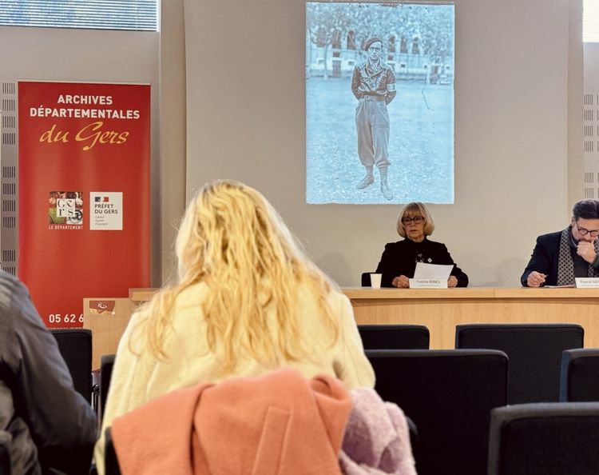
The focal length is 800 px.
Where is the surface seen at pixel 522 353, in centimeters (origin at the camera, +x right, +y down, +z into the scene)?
(79, 41, 284)

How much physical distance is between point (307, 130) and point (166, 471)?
18.7ft

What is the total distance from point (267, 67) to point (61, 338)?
4486 mm

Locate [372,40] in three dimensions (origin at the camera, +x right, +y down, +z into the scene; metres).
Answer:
(0.61, -1.65, 6.75)

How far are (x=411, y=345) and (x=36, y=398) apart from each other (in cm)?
144

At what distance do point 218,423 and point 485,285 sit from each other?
19.9ft

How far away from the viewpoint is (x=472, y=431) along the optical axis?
2.12 m

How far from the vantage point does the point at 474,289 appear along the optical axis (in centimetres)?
435

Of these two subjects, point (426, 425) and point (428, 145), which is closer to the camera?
point (426, 425)

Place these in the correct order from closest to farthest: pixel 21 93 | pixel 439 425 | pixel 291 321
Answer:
1. pixel 291 321
2. pixel 439 425
3. pixel 21 93

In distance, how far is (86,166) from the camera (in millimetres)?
6301

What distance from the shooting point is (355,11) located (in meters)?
6.73

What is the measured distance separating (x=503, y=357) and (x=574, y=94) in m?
5.51

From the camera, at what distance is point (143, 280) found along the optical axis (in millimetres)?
6281

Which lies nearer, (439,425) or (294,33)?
(439,425)

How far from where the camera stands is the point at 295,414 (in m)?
1.16

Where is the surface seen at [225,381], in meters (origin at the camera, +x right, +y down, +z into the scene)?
(-0.11, 0.22, 1.23)

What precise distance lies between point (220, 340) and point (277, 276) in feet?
0.60

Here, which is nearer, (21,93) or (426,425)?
(426,425)

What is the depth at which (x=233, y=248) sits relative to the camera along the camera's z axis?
66.5 inches

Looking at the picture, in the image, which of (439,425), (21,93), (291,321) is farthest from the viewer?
(21,93)

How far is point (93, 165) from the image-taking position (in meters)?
6.31

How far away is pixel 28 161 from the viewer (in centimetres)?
623
